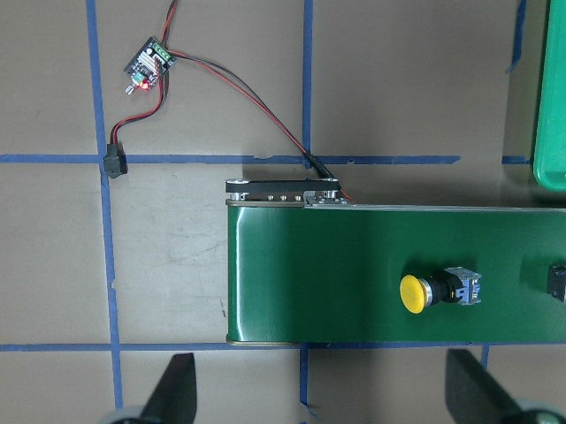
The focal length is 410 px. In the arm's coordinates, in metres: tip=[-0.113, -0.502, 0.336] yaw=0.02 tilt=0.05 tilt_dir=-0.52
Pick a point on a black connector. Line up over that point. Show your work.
Black connector: at (115, 159)
Going straight down, the gripper lands at: (288, 233)
Gap right in the picture ≈ -0.191 m
Gap up in the picture ≈ 0.082 m
Picture right, in the arm's axes = (cos(yaw), sin(yaw)) = (cos(0.02), sin(0.02)) = (1.000, 0.020)
Picture up, in the arm's axes = (-sin(yaw), cos(yaw)) = (-0.020, 1.000)
Move = gap right × picture right + gap up × picture up = -0.191 × (1.000, 0.020) + 0.082 × (-0.020, 1.000) = (-0.193, 0.078) m
New position = tip + move = (-0.113, -0.502) + (-0.193, 0.078) = (-0.306, -0.424) m
Length of the move = √((-0.193)² + 0.078²) = 0.208 m
Lined up before moving (within 0.02 m)? 0.208 ≥ 0.02, so no
